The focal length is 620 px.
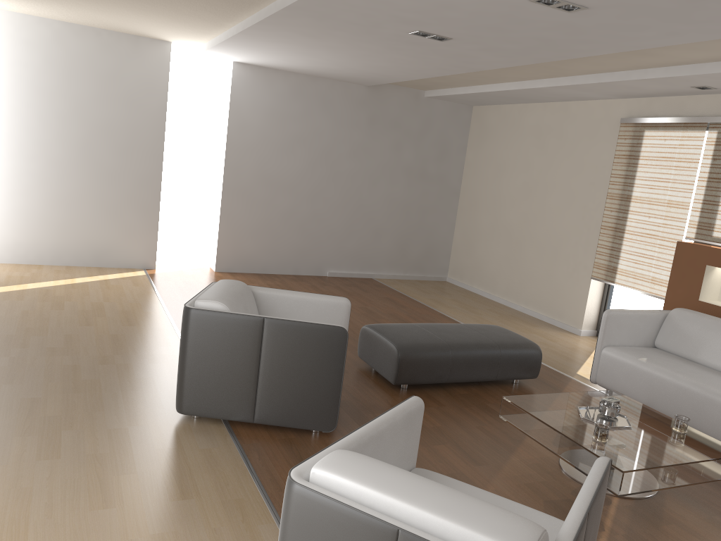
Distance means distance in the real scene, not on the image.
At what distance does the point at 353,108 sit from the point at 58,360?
507 cm

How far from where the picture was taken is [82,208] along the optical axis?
6931 mm

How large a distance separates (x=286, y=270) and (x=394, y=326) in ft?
11.7

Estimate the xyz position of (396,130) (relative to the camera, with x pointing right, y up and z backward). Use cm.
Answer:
(48, 187, -834)

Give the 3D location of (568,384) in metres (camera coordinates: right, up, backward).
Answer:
(1.67, -0.92, -5.01)

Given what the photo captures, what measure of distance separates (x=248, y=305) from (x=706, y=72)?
380 cm

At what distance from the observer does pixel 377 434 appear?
2.13 meters

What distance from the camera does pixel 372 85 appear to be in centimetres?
806

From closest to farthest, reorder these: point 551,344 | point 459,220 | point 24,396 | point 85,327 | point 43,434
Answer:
point 43,434 < point 24,396 < point 85,327 < point 551,344 < point 459,220

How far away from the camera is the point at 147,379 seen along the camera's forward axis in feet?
13.2

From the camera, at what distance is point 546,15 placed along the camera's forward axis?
3.64m

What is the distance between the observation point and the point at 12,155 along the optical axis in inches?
258

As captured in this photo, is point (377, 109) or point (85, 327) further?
point (377, 109)

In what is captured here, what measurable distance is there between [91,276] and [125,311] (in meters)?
1.43

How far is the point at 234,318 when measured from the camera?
3.36m

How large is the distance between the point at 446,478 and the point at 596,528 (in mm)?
579

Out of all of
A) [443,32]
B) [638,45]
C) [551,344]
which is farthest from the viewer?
[551,344]

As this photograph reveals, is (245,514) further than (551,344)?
No

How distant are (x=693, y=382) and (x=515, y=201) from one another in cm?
403

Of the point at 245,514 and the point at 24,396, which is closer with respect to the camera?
the point at 245,514

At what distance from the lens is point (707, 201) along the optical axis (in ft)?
18.0

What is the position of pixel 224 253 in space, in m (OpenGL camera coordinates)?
(-1.67, 0.20, -7.71)

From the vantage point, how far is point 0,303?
5.25 metres
